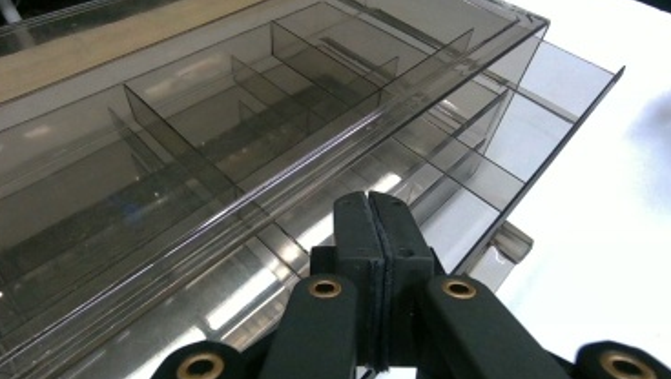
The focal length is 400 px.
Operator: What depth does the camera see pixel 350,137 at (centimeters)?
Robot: That's 11.7 centimeters.
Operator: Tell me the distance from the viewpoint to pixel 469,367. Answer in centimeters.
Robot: About 5.5 centimeters from the camera.
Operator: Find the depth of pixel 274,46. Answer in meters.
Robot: 0.240 meters, roughly.
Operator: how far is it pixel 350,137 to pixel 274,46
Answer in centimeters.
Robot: Straight line: 14.8 centimeters.
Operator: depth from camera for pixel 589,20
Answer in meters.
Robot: It's roughly 0.407 meters from the lens.
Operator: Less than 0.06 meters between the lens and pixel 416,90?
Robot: no
